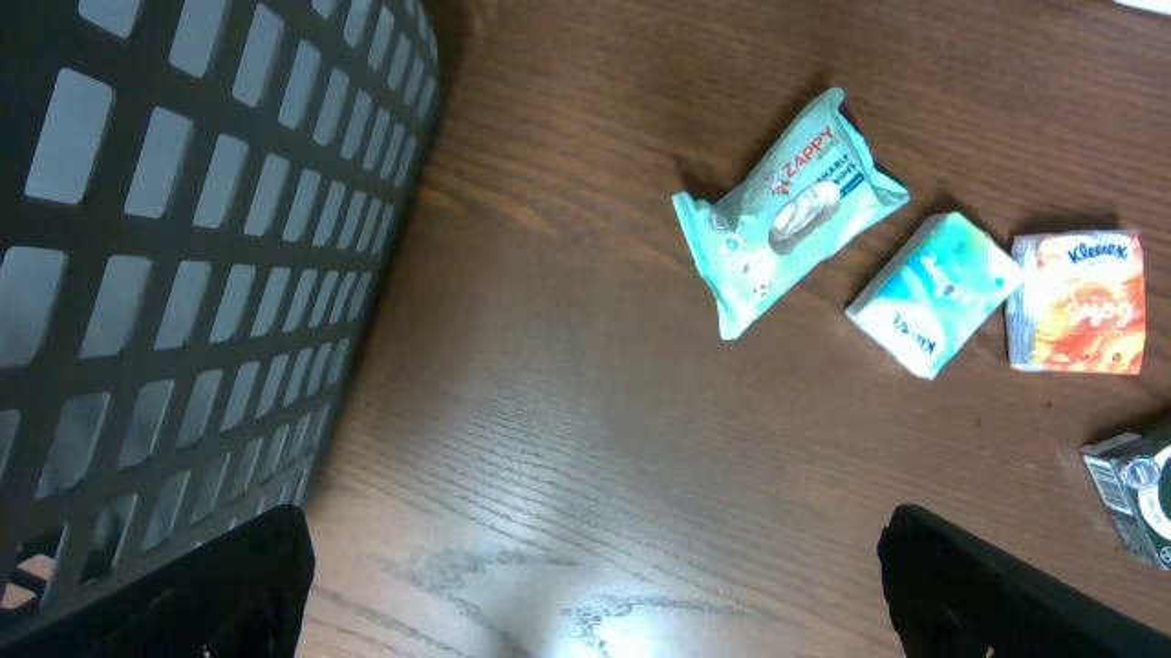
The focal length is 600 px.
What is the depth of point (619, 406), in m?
0.346
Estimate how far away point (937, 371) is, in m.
0.305
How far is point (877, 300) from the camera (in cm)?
30.4
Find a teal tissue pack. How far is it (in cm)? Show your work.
Position in the image: (934, 295)
Opposite edges: (885, 348), (988, 236)
Apparent span = √((988 - 885)² + (348 - 236)²) = 152 px
Actual span ≈ 7.6 cm
Distance from the camera = focal length × actual span / apparent span = 600 × 7.6 / 152 = 30.0 cm
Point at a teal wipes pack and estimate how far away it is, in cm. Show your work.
Position in the image: (815, 194)
Opposite edges: (700, 270), (870, 153)
Apparent span = √((870 - 700)² + (270 - 153)²) = 206 px
Actual span ≈ 10.3 cm
Distance from the camera = focal length × actual span / apparent span = 600 × 10.3 / 206 = 30.0 cm
